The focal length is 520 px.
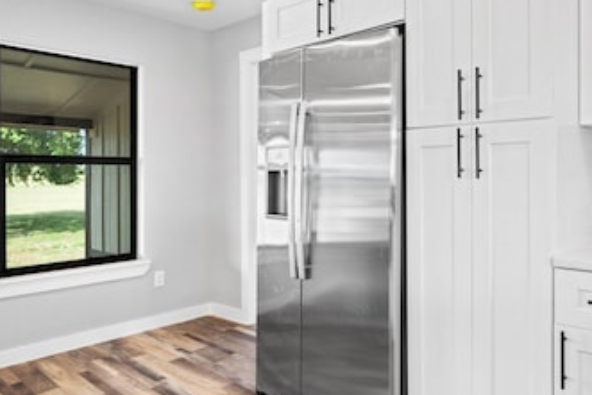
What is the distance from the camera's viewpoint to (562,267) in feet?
5.56

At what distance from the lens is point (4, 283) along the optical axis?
3.75m

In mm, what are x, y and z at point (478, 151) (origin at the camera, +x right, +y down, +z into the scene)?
(715, -182, 1957)

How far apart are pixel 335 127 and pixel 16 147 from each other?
252cm

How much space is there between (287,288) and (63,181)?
225 cm

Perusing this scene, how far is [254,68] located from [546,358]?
3303 mm

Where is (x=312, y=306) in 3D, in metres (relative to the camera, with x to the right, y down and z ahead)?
(0.09, 0.52, 2.54)

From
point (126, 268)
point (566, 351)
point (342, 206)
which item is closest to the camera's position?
point (566, 351)

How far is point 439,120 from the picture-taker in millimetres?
2094

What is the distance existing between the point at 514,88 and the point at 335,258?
1.09 metres

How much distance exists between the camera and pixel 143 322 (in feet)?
14.3

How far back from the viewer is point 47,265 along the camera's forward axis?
13.3 ft

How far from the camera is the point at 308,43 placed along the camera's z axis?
266 centimetres

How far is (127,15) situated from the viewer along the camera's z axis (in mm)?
4243

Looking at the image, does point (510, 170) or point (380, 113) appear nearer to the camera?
point (510, 170)

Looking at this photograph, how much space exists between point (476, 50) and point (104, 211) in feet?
10.7

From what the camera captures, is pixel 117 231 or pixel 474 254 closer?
pixel 474 254

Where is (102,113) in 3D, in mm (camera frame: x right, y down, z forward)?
(-1426, -640, 4308)

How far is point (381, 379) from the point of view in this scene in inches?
88.2

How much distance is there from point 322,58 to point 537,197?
121 centimetres

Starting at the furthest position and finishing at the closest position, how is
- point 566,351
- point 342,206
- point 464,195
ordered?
point 342,206, point 464,195, point 566,351

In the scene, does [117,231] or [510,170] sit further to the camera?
[117,231]

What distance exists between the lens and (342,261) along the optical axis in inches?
94.3
